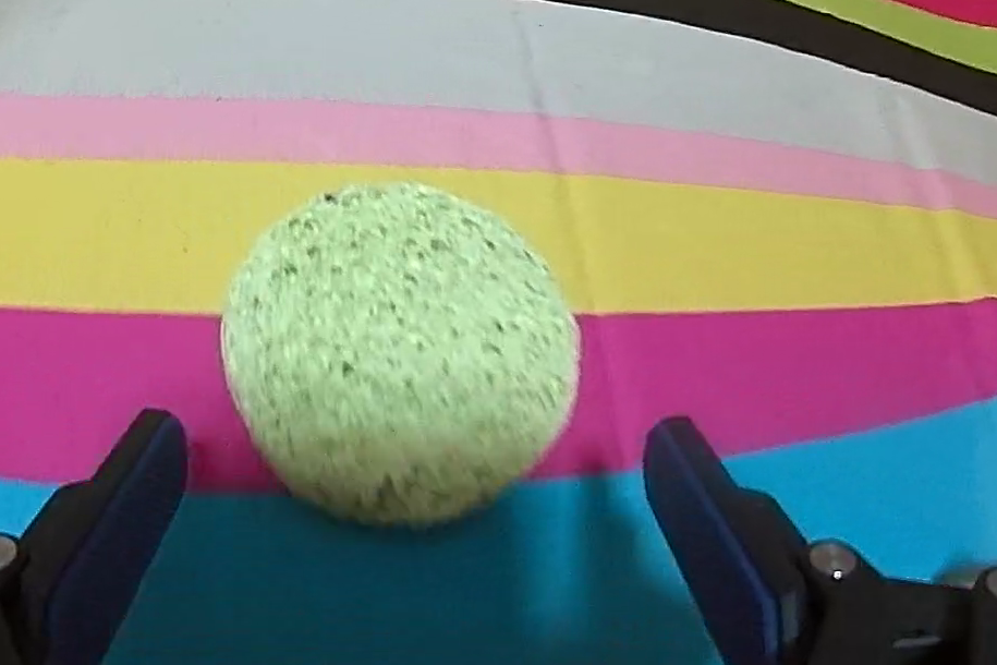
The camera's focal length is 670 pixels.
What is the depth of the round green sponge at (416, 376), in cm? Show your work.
Physical span ≈ 7.6 cm
Edge pixels: (296, 209), (501, 495)
Span in pixels = √((501 - 296)² + (495 - 209)²) = 352 px
Distance = focal length × physical span / span in pixels = 670 × 7.6 / 352 = 14.5 cm
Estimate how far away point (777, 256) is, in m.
0.19
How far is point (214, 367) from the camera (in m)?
0.14
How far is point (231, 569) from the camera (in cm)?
12.1
